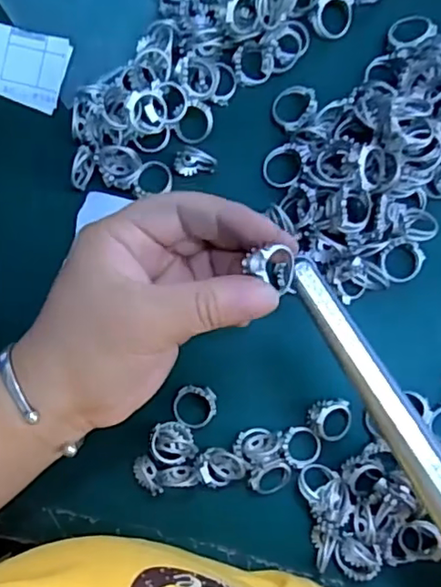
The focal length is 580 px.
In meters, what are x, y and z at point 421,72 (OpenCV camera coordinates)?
(0.096, -0.107, 0.324)

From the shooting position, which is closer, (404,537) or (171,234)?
(171,234)

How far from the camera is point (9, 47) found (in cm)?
32.7

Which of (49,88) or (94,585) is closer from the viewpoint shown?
(94,585)

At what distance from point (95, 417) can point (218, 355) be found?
0.293ft

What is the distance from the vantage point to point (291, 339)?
0.316 m

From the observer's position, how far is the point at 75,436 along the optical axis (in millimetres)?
248

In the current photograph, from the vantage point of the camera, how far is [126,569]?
20.1 cm

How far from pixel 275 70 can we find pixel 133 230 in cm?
14.5

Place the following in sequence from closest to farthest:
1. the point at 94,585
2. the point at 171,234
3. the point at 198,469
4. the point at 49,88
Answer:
the point at 94,585, the point at 171,234, the point at 198,469, the point at 49,88

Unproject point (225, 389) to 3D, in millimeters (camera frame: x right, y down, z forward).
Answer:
(2, 52, 312)

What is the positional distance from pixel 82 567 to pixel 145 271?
122mm

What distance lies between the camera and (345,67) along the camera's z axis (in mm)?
337

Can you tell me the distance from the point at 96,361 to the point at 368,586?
0.648ft

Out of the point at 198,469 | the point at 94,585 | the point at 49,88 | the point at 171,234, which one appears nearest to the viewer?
the point at 94,585

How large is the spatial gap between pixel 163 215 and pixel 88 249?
0.110 feet

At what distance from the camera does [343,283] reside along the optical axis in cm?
31.9

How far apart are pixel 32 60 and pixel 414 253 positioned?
22.9 centimetres

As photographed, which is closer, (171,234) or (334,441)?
(171,234)

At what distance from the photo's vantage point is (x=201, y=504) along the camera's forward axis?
30.6cm

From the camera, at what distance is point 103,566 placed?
0.200 meters

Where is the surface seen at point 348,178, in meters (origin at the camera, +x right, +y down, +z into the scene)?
(0.060, -0.054, 0.307)

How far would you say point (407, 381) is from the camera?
1.030 ft
